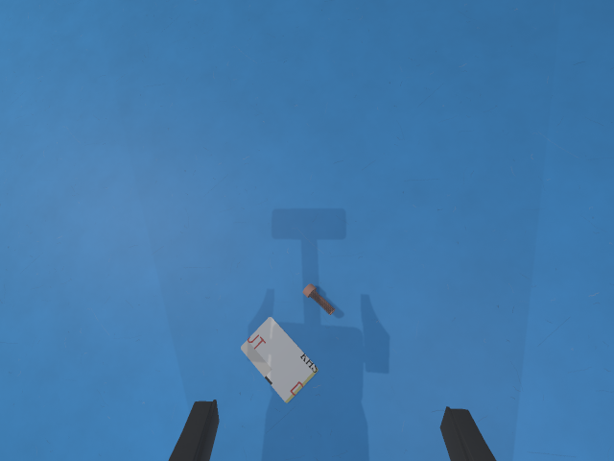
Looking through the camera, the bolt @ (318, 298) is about 430 millimeters away.
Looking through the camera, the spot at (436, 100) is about 469 millimeters away.
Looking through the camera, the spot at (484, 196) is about 428 millimeters away.
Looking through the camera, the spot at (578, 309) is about 379 millimeters away.
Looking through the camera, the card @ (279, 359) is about 434 millimeters away.
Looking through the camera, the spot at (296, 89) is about 520 millimeters away.
